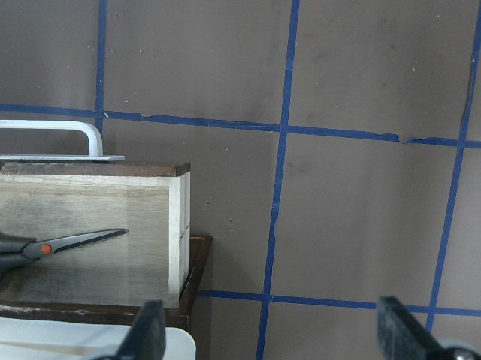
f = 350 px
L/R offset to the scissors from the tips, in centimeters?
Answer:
23.0 cm left
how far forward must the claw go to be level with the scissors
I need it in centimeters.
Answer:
17.2 cm
